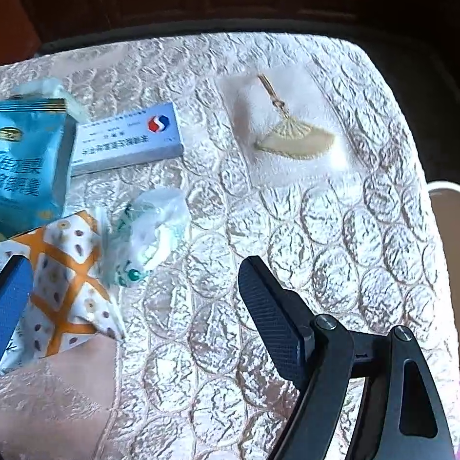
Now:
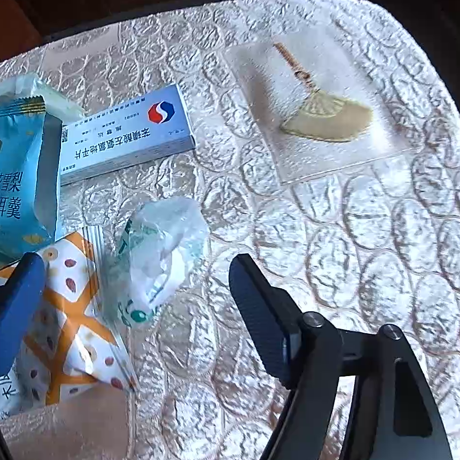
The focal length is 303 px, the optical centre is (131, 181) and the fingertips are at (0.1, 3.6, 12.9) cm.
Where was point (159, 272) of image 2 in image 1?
[151, 242]
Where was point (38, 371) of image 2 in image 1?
[42, 325]
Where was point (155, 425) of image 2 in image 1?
[138, 380]
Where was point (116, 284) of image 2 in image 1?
[115, 253]
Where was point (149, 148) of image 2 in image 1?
[146, 151]
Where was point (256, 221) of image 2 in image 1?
[229, 215]
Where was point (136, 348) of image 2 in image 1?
[125, 311]
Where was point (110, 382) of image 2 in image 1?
[106, 331]
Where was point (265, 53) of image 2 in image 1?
[249, 82]
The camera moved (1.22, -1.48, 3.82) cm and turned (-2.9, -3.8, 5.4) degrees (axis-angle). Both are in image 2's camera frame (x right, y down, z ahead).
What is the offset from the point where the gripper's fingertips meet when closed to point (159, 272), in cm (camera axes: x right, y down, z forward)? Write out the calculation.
In image 1: (151, 242)
Lens distortion: small
Corrected for the turn = (151, 242) rotated by (2.9, 3.8, -5.4) degrees = (176, 223)
Parallax in y = 223 - 272 = -49 px
Pixels from centre = 223 - 181 = 42 px
Depth = (focal length * move down - pixels from centre * move ahead) / parallax = (303 * (-1.48) - 42 * 3.82) / (-49) = (-448.44 - 160.44) / (-49) = -608.88 / (-49) = 12.4 cm
Right of the camera: about 1.2 cm
Down from the camera: about 3.9 cm
Offset = (right, down, depth) - fingertips = (1.2, 3.9, 12.4) - (0.1, 3.6, 12.9) = (1.1, 0.3, -0.5) cm
Between the fingers? yes
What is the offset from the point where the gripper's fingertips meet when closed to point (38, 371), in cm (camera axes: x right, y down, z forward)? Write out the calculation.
In image 1: (42, 325)
Lens distortion: too large to triangulate
Estimated depth: about 11.0 cm
Right of the camera: about -4.1 cm
Down from the camera: about 8.4 cm
Offset = (right, down, depth) - fingertips = (-4.1, 8.4, 11.0) - (0.1, 3.6, 12.9) = (-4.2, 4.8, -1.9) cm
Between the fingers? no
